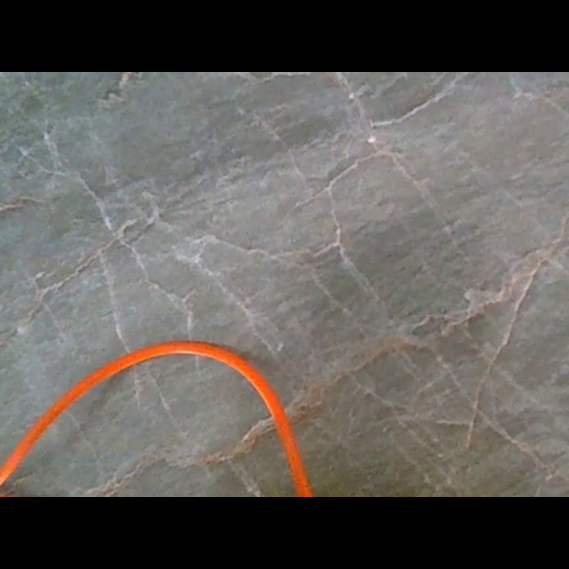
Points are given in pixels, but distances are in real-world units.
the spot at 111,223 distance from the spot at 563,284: 76 mm
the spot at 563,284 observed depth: 85 mm
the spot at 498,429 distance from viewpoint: 86 mm
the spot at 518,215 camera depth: 86 mm
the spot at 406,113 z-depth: 89 mm
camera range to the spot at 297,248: 93 mm
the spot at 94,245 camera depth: 99 mm
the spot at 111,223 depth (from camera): 99 mm
